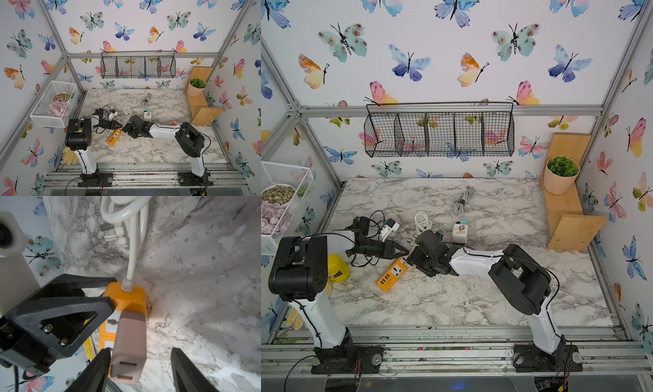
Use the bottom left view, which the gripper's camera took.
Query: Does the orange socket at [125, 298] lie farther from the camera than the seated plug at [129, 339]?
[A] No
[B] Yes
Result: B
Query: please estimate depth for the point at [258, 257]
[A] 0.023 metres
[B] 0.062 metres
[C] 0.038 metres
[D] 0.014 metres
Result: B
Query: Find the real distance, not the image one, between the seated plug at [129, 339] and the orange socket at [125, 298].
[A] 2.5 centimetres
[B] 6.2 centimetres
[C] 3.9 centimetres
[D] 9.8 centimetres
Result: C
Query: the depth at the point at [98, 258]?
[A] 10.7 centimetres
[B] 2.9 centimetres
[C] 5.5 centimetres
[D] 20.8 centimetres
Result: D
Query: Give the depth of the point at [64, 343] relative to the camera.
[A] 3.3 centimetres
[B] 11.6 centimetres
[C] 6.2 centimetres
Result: B
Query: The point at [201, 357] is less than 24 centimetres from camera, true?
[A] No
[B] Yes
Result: B
